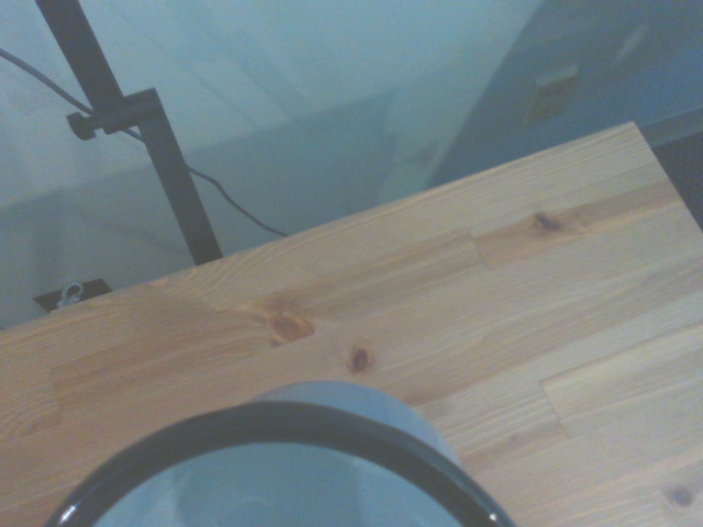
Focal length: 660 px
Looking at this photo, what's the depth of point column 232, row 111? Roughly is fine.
0.85 m
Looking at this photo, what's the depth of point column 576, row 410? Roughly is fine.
0.50 m
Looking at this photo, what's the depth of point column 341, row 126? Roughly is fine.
0.97 m
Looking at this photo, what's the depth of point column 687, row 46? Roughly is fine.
1.13 m
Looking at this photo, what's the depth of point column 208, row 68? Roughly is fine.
0.76 m
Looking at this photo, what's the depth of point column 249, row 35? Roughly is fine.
0.74 m
